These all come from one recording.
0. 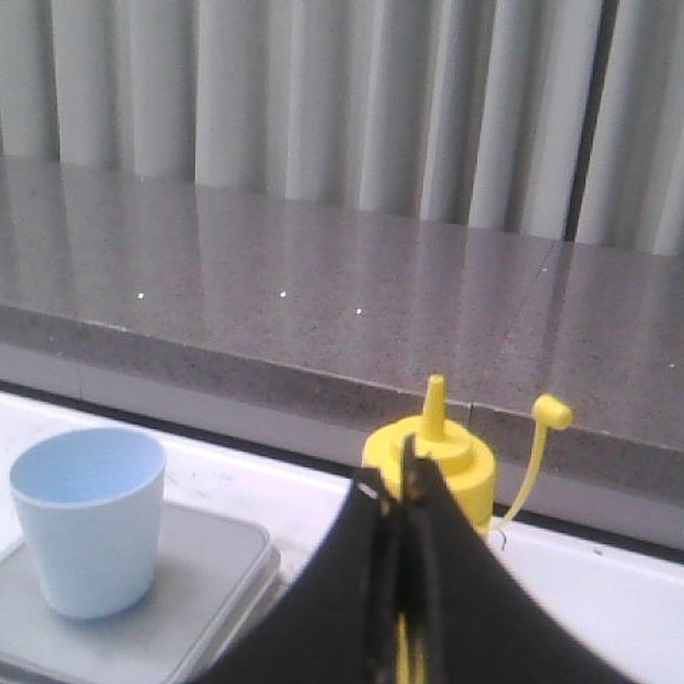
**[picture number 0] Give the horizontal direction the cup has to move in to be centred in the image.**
Right.

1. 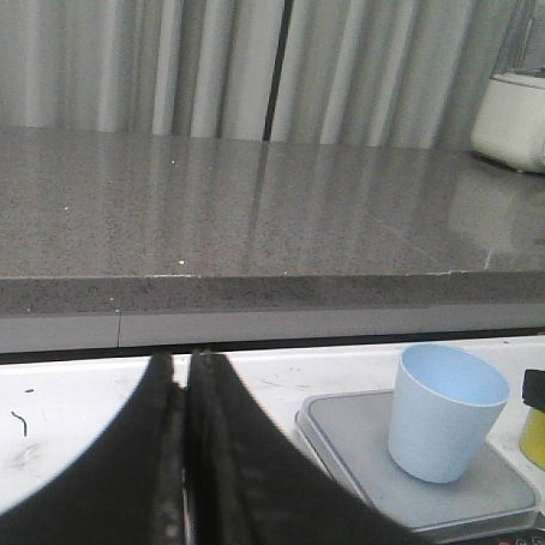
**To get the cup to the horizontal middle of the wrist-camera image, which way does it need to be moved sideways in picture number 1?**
Left.

